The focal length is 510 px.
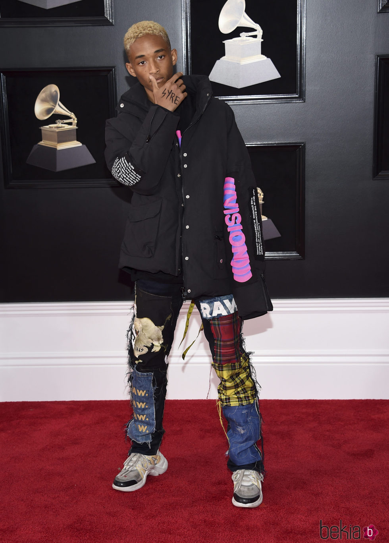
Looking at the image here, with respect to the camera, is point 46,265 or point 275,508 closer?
point 275,508

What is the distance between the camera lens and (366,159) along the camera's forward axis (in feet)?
9.07

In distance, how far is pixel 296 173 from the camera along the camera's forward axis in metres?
2.79

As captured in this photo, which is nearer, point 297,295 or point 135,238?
point 135,238

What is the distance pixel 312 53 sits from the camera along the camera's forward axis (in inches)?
106

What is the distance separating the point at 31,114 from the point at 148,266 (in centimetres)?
143

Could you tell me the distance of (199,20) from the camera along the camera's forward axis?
2.67 meters

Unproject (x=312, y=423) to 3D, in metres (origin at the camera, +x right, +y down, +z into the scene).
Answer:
(0.60, 0.78, 2.62)

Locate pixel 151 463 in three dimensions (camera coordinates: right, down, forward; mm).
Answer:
(-181, 799, 2135)

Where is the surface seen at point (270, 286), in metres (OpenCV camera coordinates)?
(0.43, 0.09, 2.90)

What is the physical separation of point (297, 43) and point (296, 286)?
129cm

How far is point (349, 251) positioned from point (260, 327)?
0.65m

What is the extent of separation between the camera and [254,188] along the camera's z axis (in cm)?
196

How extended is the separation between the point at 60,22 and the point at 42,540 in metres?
2.43

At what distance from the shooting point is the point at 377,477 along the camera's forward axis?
2.10 m

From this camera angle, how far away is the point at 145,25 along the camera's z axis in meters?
1.92

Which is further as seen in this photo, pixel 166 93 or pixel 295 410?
pixel 295 410

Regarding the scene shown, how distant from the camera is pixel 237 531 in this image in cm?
179

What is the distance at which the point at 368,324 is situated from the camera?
9.46 feet

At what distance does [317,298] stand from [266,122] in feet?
3.31

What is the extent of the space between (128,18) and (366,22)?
48.7 inches
